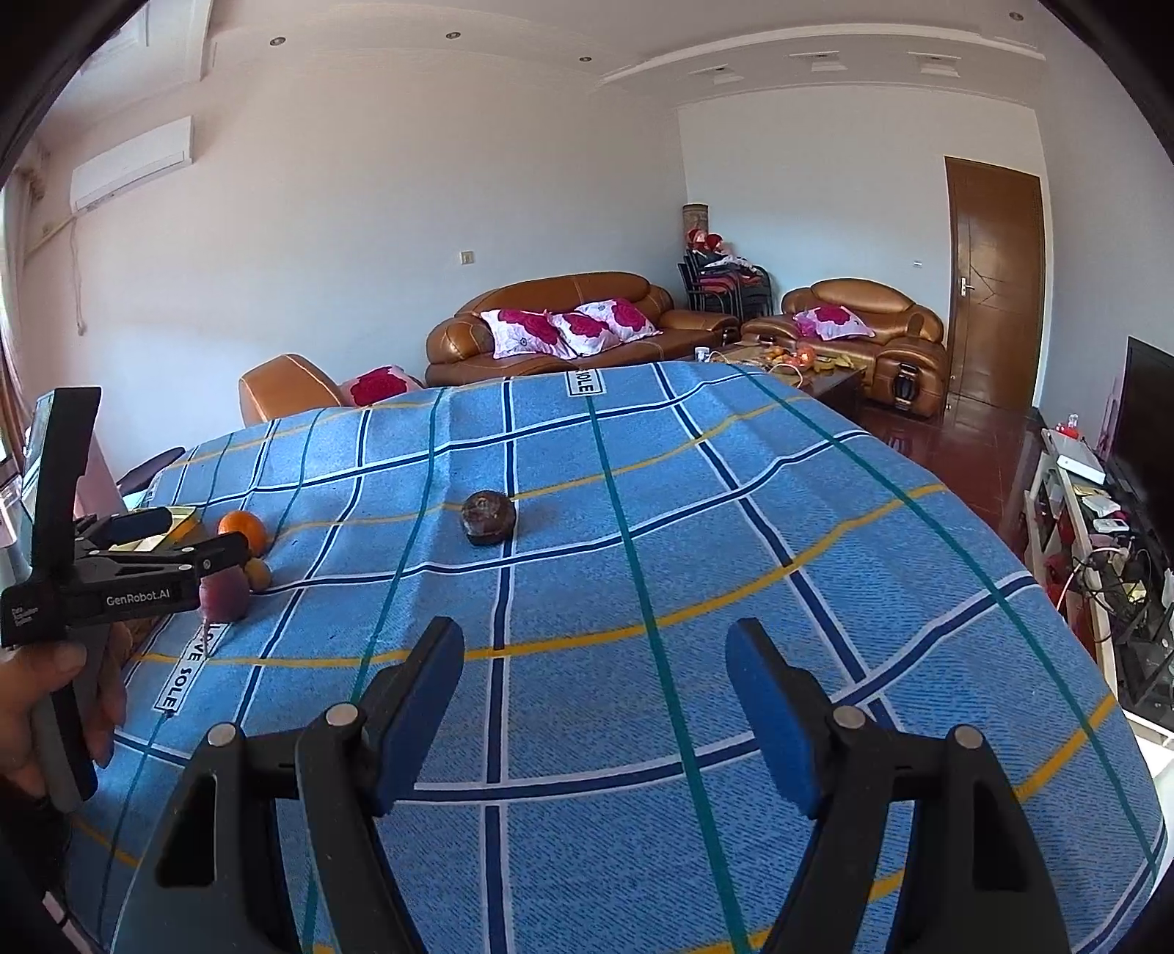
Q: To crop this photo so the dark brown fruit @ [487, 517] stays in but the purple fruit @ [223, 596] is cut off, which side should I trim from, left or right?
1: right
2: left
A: 2
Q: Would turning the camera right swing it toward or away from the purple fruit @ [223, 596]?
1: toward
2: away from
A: 2
